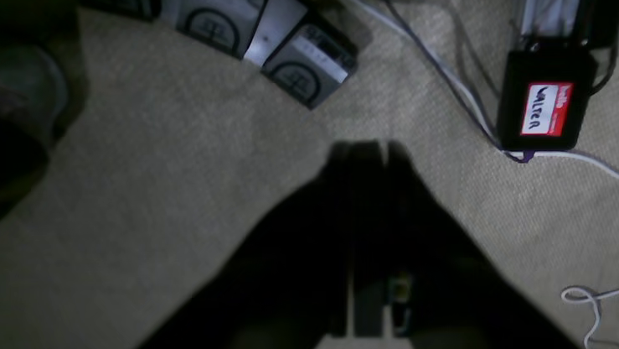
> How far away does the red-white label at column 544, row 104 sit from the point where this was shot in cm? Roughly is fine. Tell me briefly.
Roughly 54 cm from the viewpoint.
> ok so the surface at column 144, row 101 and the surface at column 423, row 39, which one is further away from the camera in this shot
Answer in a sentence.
The surface at column 144, row 101 is the farther one.
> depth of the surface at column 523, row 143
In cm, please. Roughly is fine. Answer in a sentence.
It's 59 cm away.
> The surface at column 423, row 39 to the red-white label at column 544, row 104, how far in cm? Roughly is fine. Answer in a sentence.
I get 18 cm.
